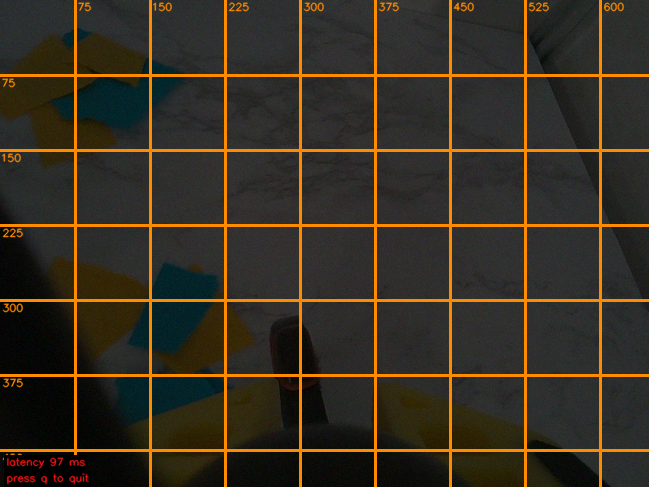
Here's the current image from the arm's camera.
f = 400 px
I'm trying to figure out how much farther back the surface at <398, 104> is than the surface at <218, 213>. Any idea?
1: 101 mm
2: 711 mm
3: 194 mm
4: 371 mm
1
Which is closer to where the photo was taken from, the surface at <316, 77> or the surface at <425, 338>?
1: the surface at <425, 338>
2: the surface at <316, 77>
1
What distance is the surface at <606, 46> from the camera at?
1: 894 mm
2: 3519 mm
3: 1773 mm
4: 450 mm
4
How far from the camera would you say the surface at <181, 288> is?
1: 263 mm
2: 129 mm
1
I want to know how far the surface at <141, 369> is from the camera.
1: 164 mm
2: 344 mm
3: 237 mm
3
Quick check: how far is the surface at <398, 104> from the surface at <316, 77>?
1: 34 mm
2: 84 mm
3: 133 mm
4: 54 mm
2
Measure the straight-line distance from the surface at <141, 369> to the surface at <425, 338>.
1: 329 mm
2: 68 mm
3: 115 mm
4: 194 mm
4
